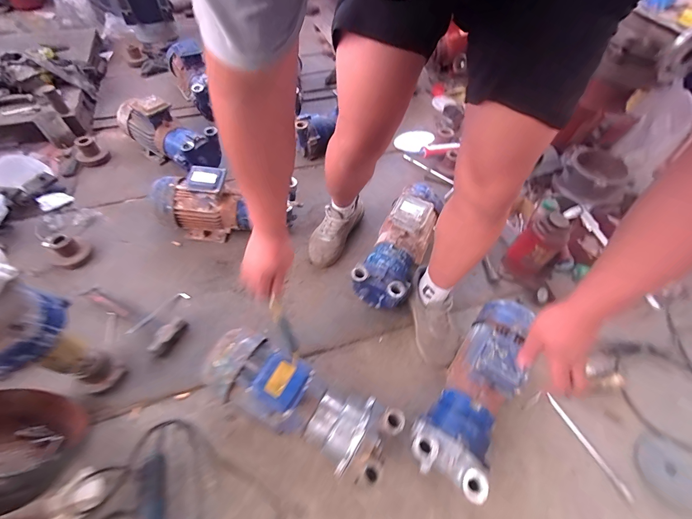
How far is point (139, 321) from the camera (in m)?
0.94
